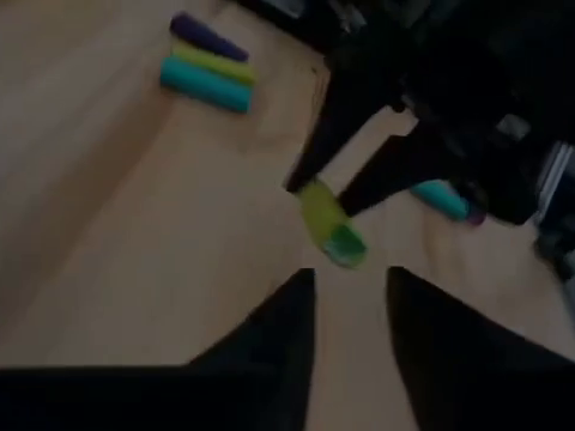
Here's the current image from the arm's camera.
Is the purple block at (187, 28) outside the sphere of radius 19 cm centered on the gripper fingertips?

Yep

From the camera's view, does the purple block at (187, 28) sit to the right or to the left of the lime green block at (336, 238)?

Left

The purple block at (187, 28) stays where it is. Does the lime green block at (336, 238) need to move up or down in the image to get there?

Up

